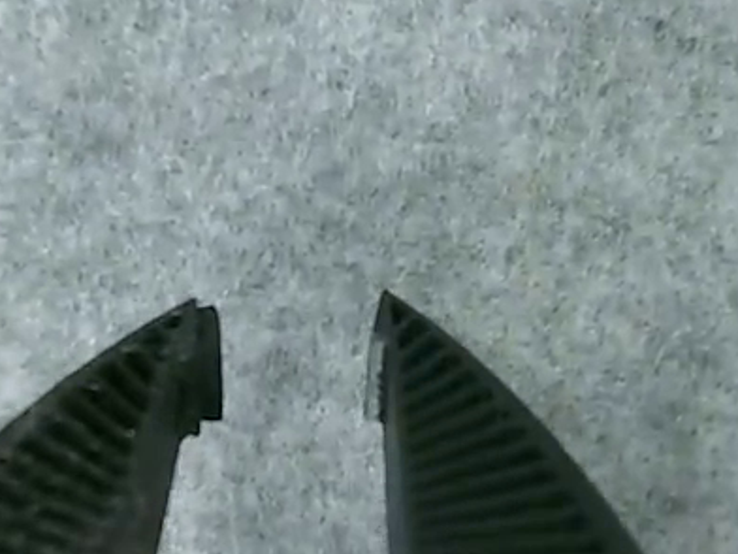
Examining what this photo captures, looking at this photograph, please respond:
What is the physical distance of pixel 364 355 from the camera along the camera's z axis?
0.473 feet

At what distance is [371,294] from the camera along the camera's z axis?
5.61 inches

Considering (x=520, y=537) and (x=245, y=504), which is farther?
(x=245, y=504)

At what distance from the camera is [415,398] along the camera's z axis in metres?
0.11

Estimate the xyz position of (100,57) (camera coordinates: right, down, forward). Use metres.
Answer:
(-0.040, -0.033, 0.124)

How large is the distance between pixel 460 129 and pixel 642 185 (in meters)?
0.03

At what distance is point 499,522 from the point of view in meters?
0.09

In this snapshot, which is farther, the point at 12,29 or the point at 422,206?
the point at 422,206

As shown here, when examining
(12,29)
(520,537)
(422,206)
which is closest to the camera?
(520,537)

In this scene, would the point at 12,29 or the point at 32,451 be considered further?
the point at 12,29

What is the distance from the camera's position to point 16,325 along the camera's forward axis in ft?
0.43

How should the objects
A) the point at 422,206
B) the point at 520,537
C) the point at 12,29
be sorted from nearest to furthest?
the point at 520,537, the point at 12,29, the point at 422,206

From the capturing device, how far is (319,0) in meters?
0.13

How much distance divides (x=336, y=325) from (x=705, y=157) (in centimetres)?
6.8

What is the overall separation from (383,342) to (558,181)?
4.4cm

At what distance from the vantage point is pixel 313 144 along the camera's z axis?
13.5 centimetres

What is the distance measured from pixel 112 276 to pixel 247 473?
40 mm

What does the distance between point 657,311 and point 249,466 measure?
7.4cm

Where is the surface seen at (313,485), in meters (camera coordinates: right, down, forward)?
(-0.009, 0.035, 0.146)

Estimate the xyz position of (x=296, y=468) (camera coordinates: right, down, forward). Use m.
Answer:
(-0.012, 0.032, 0.145)

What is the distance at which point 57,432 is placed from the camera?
0.315 feet

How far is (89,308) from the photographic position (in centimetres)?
13.2

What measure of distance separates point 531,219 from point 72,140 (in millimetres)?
76
